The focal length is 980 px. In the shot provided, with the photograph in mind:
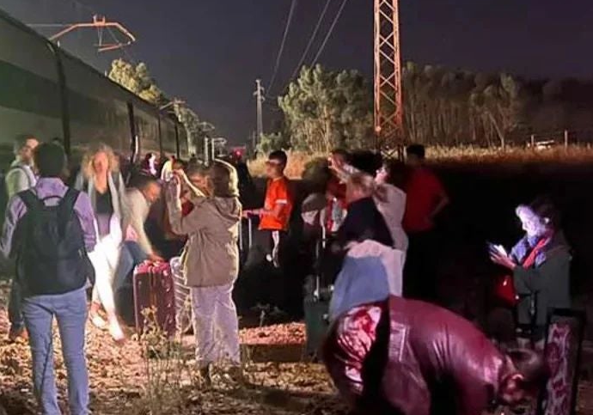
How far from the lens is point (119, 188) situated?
933 centimetres

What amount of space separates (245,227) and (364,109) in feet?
207

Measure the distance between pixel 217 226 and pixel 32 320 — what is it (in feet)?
6.31

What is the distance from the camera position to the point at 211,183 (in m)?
7.51

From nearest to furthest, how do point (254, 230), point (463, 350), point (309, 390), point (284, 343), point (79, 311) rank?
point (463, 350)
point (79, 311)
point (309, 390)
point (284, 343)
point (254, 230)

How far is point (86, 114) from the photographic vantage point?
900 inches

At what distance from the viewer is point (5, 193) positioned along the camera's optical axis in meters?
9.64

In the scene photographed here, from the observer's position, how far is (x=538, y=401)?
16.5 ft

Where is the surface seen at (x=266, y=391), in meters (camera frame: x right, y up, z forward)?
(-0.23, -1.43, 7.60)

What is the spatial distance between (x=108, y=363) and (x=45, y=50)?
1210cm

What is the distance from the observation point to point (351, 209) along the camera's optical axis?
619 centimetres

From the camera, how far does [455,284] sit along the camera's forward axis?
12.9 m

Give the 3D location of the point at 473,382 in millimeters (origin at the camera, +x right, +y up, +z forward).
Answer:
(705, -701, 3941)

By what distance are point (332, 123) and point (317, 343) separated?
220 ft

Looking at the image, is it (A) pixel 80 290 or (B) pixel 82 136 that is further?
(B) pixel 82 136

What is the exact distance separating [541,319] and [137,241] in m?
4.22

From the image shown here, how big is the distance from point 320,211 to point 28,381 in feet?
10.7

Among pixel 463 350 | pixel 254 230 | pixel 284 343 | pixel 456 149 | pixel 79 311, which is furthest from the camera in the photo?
pixel 456 149

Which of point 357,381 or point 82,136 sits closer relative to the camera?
point 357,381

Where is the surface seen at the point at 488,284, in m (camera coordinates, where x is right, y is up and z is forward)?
(1.80, -0.73, 9.28)

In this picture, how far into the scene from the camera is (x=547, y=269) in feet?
22.7

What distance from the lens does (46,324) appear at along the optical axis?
5.91 meters

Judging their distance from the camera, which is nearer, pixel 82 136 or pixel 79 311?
pixel 79 311
